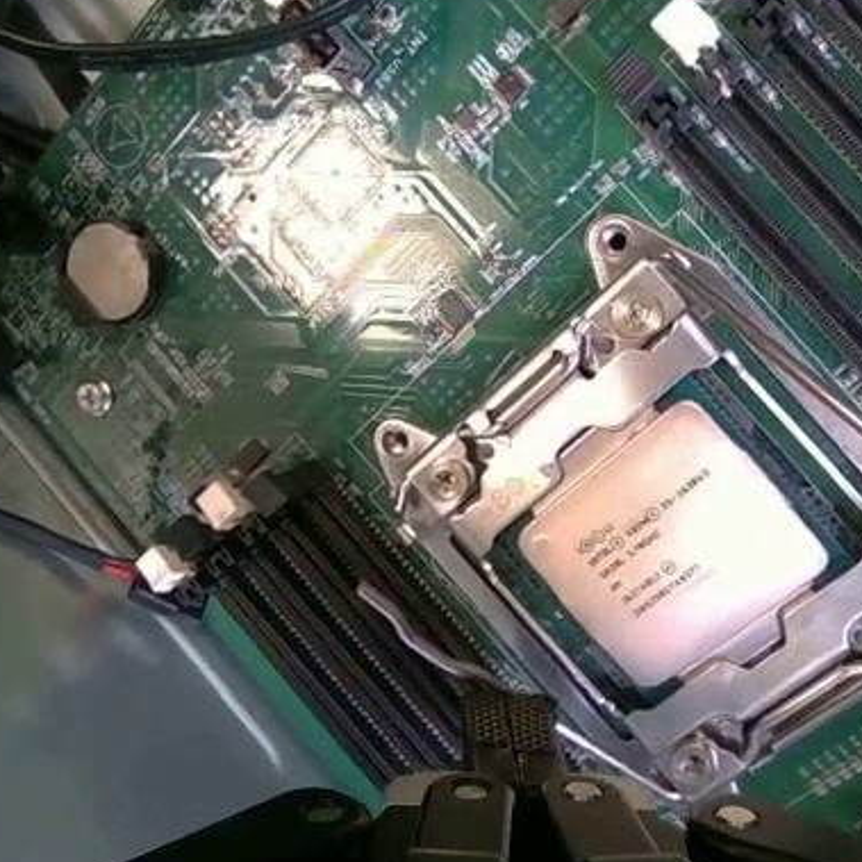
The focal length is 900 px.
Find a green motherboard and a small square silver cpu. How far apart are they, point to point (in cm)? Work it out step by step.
Green motherboard: pixel (462, 114), depth ≈ 16.1 cm
Small square silver cpu: pixel (674, 546), depth ≈ 15.6 cm
Offset across the image ≈ 8.6 cm
Depth offset = 16.1 - 15.6 = 0.5 cm
Straight-line distance = √(offset across the image² + depth offset²) = √(8.6² + 0.5²) = 8.6 cm
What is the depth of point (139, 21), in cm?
19.0
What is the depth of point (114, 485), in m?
0.198
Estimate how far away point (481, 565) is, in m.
0.170
